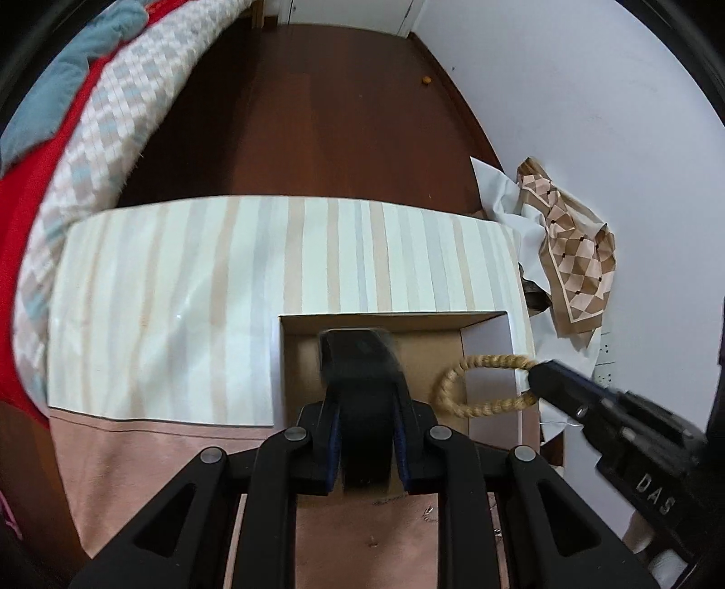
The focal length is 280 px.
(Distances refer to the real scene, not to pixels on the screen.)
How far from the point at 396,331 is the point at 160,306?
0.213 meters

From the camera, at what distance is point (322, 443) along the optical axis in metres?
0.077

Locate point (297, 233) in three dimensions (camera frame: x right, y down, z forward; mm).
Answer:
(-63, -69, 247)

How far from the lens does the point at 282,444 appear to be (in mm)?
74

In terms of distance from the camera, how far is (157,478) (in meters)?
0.157

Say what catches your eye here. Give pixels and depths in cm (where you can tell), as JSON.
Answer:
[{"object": "striped box", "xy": [181, 281], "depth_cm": 20.5}, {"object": "beaded bracelet", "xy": [453, 389]}, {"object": "pink cloth", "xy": [158, 461], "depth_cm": 16.3}, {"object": "wide black bracelet", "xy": [360, 362]}]

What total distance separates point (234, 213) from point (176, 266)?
0.074 metres

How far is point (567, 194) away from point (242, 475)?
3.048 ft

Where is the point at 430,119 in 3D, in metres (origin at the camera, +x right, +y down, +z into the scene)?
(0.295, -0.848, 1.021)

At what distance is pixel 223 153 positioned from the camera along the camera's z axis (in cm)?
72.3

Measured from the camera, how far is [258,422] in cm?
20.0

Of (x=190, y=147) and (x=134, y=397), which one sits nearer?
(x=134, y=397)

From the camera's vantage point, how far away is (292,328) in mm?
205

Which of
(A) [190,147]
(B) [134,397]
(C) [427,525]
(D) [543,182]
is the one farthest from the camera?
(A) [190,147]

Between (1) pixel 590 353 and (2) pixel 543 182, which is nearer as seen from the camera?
(1) pixel 590 353

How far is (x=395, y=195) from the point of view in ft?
2.775

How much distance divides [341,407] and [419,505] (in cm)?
20.7

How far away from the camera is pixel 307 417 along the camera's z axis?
0.090 m
